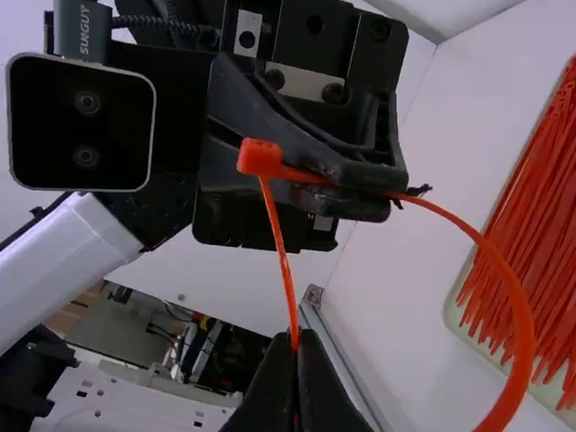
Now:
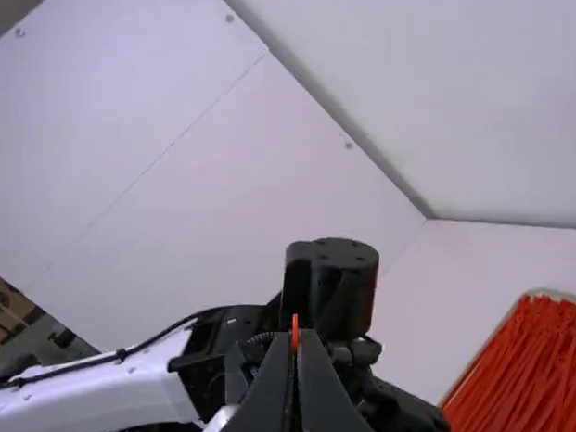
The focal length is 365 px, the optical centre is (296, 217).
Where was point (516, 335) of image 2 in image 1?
[567, 108]
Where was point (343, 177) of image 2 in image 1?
hidden
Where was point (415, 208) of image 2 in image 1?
[417, 36]
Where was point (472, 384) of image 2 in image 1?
[521, 188]
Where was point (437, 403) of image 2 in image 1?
[484, 227]
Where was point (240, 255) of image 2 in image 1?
hidden
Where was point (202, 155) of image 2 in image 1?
hidden
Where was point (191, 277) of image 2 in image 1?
hidden
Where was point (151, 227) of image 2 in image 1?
hidden
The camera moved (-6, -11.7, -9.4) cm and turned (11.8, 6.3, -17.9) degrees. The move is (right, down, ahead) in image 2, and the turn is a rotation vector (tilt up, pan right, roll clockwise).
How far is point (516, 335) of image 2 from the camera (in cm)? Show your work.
Same point in image 1: (567, 108)
Lens distortion: small
Corrected for the turn = (567, 108) rotated by (-11.8, -6.3, 17.9) degrees = (513, 264)
Disparity in y = 264 − 335 = -71 px
Pixels from centre = 264 − 217 = 47 px
Depth = (focal length × move down − pixels from centre × move ahead) ÷ disparity = (365 × (-11.7) − 47 × (-9.4)) ÷ (-71) = (-4270.5 − (-441.8)) ÷ (-71) = -3828.7 ÷ (-71) = 53.9 cm
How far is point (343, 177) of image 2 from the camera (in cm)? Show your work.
Same point in image 1: hidden, so can't triangulate
Depth ≈ 93.3 cm
